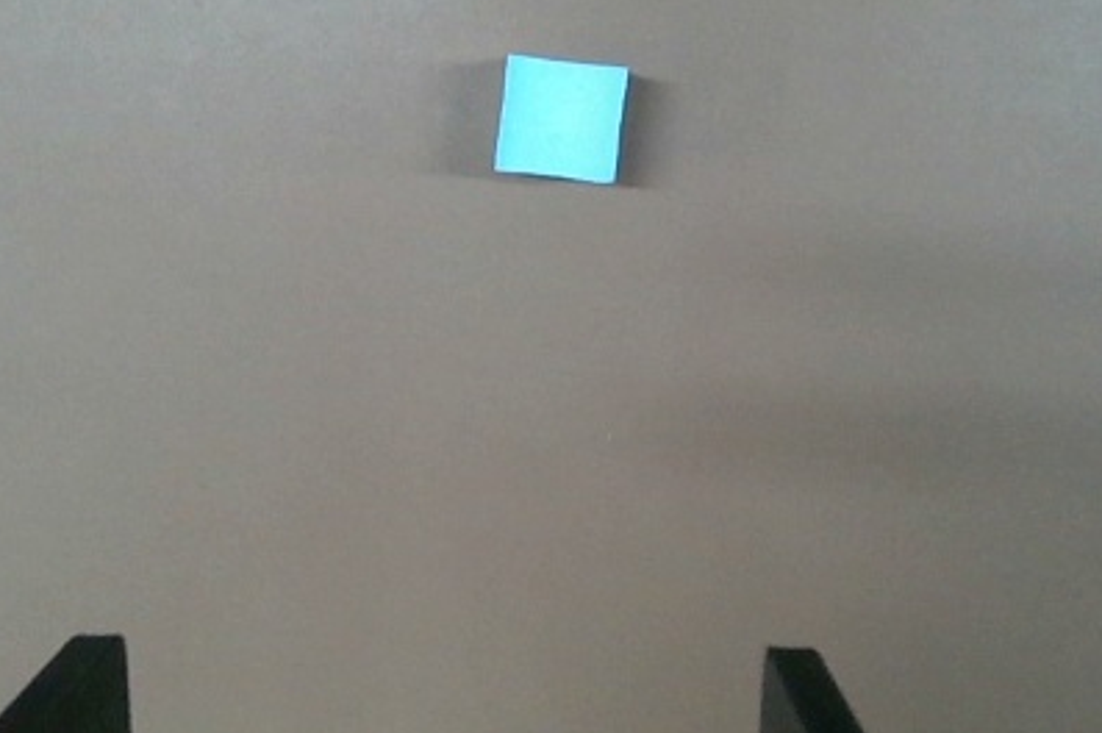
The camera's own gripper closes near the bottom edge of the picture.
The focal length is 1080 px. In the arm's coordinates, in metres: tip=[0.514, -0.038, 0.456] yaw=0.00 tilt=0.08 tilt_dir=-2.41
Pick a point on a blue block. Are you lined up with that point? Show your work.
Blue block: at (564, 106)
Going straight down, the gripper lands at: (546, 295)
Gap right in the picture ~ 0.013 m
Gap up in the picture ~ 0.103 m
Picture right, in the arm's axes = (cos(yaw), sin(yaw)) = (cos(0.00), sin(0.00)) = (1.000, 0.000)
Picture up, in the arm's axes = (-sin(yaw), cos(yaw)) = (0.000, 1.000)
Move = gap right * picture right + gap up * picture up = 0.013 * (1.000, 0.000) + 0.103 * (0.000, 1.000) = (0.013, 0.103) m
Target = tip + move = (0.514, -0.038) + (0.013, 0.103) = (0.527, 0.065) m
Length of the move = sqrt(0.013**2 + 0.103**2) = 0.104 m
Lined up (within 0.02 m)? 0.104 >= 0.02, so no
